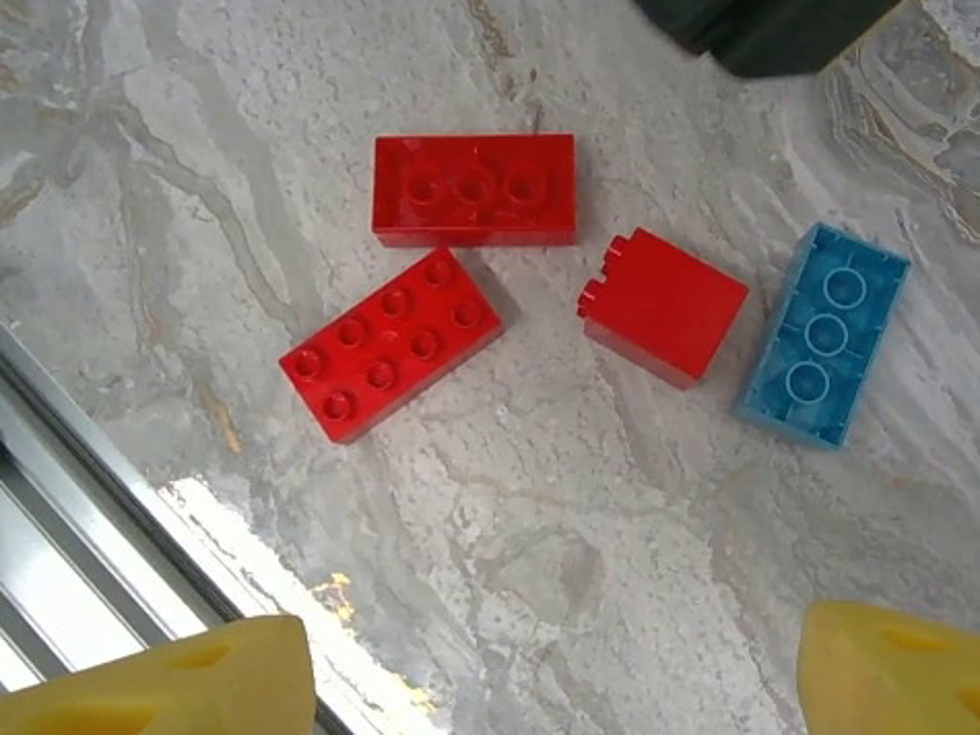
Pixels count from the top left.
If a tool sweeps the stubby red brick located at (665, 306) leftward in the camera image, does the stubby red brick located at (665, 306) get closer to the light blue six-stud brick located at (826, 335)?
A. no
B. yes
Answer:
A.
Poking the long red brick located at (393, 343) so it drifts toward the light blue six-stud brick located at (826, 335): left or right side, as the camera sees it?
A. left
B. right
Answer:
A.
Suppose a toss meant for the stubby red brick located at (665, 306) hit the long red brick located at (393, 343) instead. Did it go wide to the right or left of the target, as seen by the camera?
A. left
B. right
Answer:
A.
